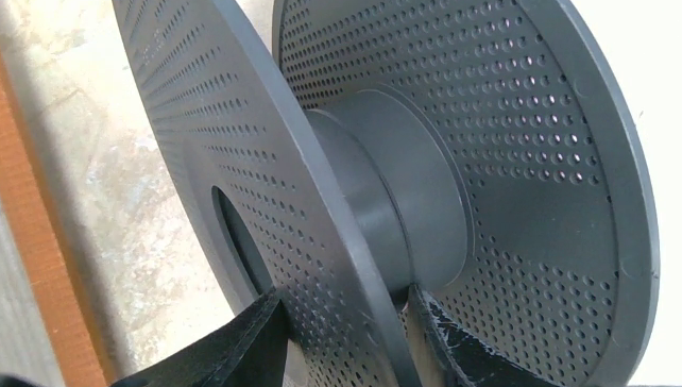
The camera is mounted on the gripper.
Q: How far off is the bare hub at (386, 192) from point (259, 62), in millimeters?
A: 71 mm
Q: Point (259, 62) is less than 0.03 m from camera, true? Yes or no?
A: No
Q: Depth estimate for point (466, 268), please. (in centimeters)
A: 15.0 cm
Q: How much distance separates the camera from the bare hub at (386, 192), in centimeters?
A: 13.4 cm
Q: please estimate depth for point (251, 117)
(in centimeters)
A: 8.0 cm
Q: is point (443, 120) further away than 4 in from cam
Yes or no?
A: Yes
